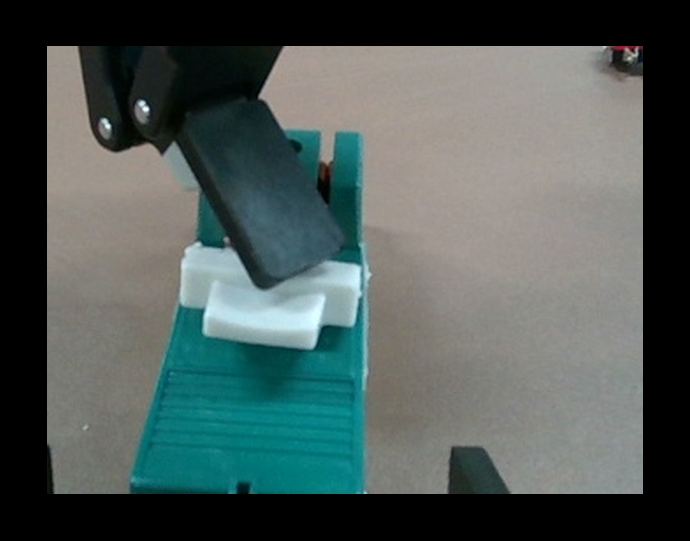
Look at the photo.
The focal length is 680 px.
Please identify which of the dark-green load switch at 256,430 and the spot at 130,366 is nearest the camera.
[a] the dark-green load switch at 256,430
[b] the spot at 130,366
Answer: a
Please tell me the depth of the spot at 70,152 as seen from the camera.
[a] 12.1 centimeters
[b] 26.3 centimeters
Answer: b
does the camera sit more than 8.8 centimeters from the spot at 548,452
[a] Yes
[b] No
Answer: a
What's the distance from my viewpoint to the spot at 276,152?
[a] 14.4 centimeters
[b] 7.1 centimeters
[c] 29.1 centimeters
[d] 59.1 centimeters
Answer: a
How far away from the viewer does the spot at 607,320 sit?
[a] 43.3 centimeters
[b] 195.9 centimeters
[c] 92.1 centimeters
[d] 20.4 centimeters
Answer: d
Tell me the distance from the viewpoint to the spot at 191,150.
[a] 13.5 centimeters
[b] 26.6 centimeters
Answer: a
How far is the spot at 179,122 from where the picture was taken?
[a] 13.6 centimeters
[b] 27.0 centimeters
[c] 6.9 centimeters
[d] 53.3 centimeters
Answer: a
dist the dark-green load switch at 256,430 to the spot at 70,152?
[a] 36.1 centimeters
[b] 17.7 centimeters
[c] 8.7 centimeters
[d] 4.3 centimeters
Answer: b
